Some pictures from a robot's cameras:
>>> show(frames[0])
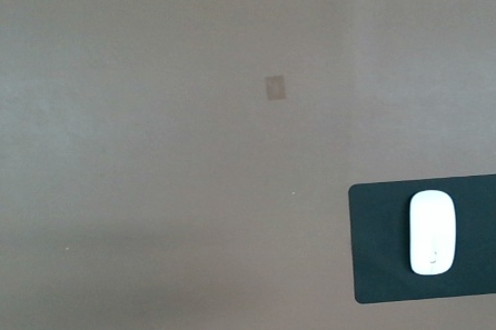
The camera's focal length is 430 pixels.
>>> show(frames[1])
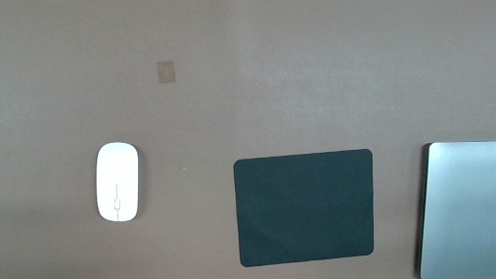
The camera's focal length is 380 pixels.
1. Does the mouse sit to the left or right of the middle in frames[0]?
right
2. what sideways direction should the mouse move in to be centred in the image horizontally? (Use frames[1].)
right
